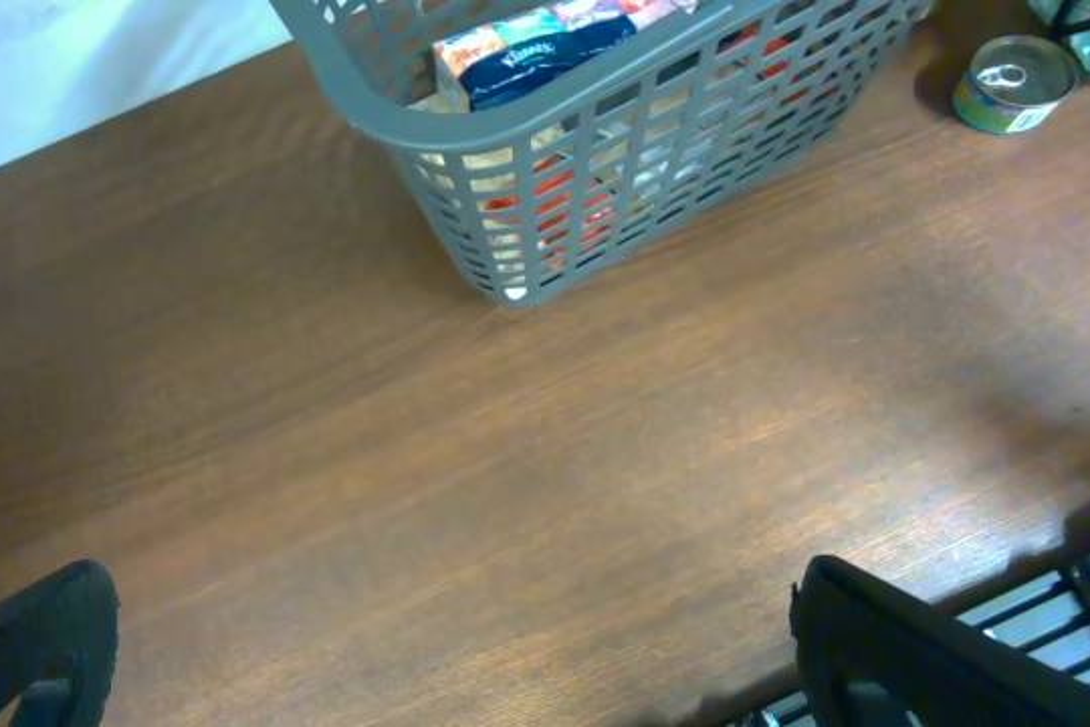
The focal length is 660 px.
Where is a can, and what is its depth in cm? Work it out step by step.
Position in the image: (1022, 77)
Edge pixels: (973, 58), (1051, 110)
Size in the image = sqrt((1051 - 973)**2 + (110 - 58)**2) = 94 px
Real size ~ 7.2 cm
Depth = focal length * real size / size in the image = 660 * 7.2 / 94 = 50.6 cm
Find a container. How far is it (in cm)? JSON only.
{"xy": [554, 178], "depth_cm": 37.9}
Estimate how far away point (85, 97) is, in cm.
67.2
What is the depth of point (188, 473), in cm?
53.8
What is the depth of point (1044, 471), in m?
0.455
